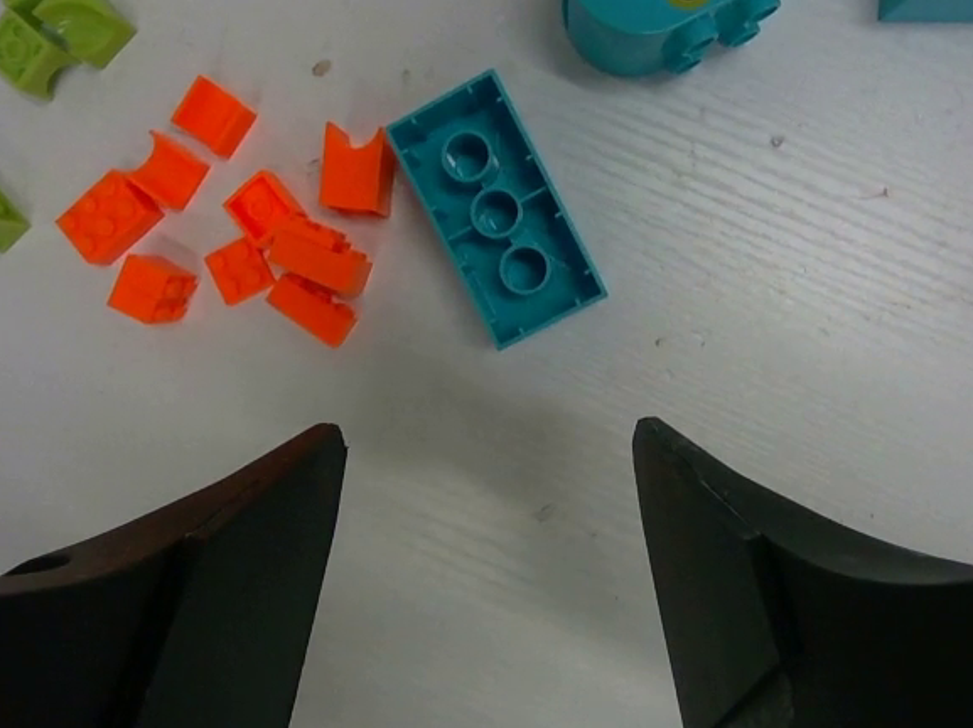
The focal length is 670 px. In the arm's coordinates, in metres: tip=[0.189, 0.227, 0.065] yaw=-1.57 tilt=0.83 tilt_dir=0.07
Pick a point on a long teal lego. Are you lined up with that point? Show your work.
Long teal lego: at (471, 165)
Spot straight below the gripper: (505, 407)
Error right in the picture: about -0.007 m
Error up in the picture: about 0.066 m
Picture right, in the arm's axes = (cos(yaw), sin(yaw)) = (cos(-1.57), sin(-1.57)) = (0.001, -1.000)
Picture up, in the arm's axes = (-sin(yaw), cos(yaw)) = (1.000, 0.001)
Move = error right * picture right + error up * picture up = -0.007 * (0.001, -1.000) + 0.066 * (1.000, 0.001) = (0.066, 0.007) m
New position = tip + move = (0.189, 0.227) + (0.066, 0.007) = (0.255, 0.234) m
Length of the move = sqrt(0.066^2 + 0.007^2) = 0.066 m
Lined up (within 0.02 m)? 0.066 >= 0.02, so no
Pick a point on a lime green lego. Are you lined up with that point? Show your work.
Lime green lego: at (93, 31)
Spot straight below the gripper: (505, 407)
Error right in the picture: about -0.112 m
Error up in the picture: about 0.107 m
Picture right, in the arm's axes = (cos(yaw), sin(yaw)) = (cos(-1.57), sin(-1.57)) = (0.001, -1.000)
Picture up, in the arm's axes = (-sin(yaw), cos(yaw)) = (1.000, 0.001)
Move = error right * picture right + error up * picture up = -0.112 * (0.001, -1.000) + 0.107 * (1.000, 0.001) = (0.107, 0.112) m
New position = tip + move = (0.189, 0.227) + (0.107, 0.112) = (0.296, 0.339) m
Length of the move = sqrt(0.107^2 + 0.112^2) = 0.155 m
Lined up (within 0.02 m)? 0.155 >= 0.02, so no
